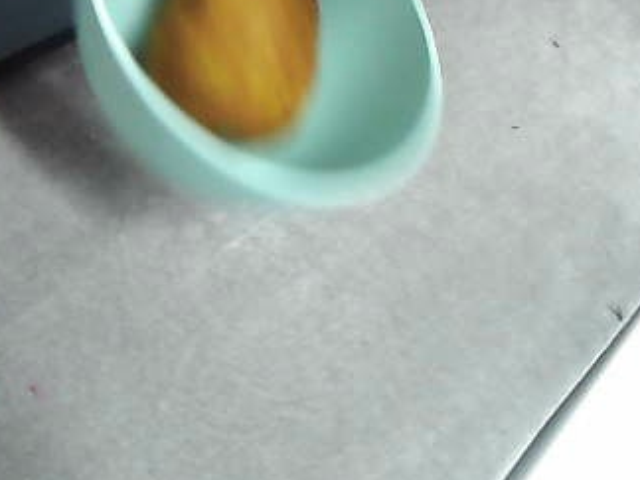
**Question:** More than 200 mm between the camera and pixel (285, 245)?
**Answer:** yes

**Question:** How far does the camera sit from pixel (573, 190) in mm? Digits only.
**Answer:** 465

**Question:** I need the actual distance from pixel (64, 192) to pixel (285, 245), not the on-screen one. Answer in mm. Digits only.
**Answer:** 90

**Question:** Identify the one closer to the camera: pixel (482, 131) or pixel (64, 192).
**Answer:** pixel (64, 192)

